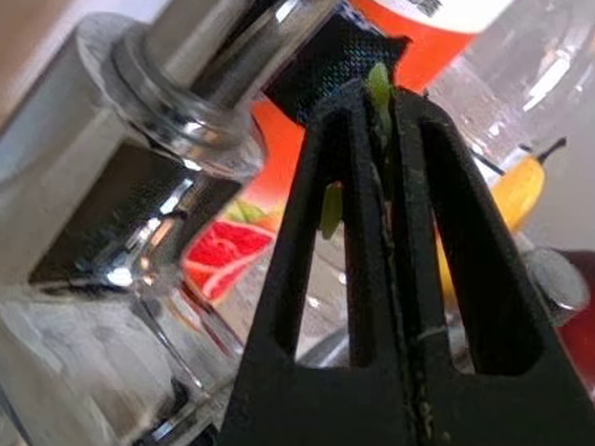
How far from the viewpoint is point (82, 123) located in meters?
0.15

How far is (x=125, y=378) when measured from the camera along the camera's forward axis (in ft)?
0.53

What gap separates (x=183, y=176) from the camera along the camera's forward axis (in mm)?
157

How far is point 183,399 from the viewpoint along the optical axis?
0.16m

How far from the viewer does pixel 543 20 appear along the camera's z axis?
287 mm

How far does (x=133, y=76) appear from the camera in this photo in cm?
15.4

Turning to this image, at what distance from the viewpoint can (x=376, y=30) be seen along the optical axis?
8.76 inches

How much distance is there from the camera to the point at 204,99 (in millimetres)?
159

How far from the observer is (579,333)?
420mm

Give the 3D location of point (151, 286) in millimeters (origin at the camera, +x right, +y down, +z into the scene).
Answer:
(-29, 12, 170)
